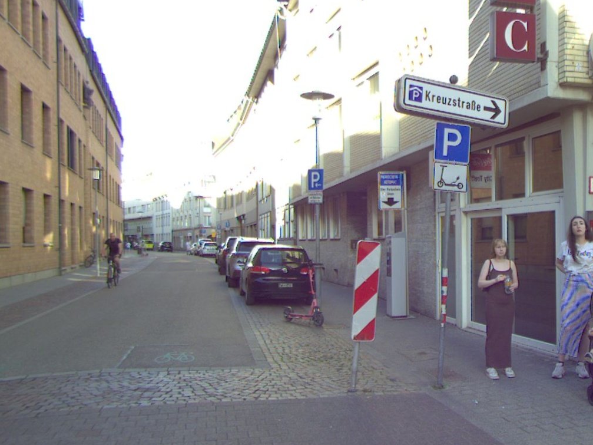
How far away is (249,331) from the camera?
9.77 meters

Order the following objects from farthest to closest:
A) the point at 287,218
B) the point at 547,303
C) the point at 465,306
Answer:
the point at 287,218 > the point at 465,306 > the point at 547,303

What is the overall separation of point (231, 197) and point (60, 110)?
3379 cm

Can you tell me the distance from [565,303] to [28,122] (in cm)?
2379

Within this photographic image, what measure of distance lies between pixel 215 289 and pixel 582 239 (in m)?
12.8

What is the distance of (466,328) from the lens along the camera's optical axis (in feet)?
30.1

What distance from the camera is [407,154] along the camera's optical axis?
1138cm

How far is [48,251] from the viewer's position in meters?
27.7

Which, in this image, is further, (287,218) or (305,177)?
(287,218)

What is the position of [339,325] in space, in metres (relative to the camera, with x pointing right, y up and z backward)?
(0.45, -1.01, -5.93)

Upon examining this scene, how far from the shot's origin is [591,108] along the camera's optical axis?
6.57 metres

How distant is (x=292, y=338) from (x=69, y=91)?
2896 centimetres

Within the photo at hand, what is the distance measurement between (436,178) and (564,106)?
6.63 ft

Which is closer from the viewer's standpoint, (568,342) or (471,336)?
(568,342)

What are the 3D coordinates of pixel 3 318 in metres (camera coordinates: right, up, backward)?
(-5.71, -1.86, -12.59)

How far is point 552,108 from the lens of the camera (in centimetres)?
710

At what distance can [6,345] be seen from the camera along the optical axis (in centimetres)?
899

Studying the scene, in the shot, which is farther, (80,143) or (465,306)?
(80,143)

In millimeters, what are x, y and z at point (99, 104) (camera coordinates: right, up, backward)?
(-15439, 9037, -50052)

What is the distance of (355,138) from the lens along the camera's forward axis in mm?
15578

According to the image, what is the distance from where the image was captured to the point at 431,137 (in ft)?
20.6

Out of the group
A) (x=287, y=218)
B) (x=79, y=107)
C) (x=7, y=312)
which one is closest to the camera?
(x=7, y=312)

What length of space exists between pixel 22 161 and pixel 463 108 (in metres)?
21.6
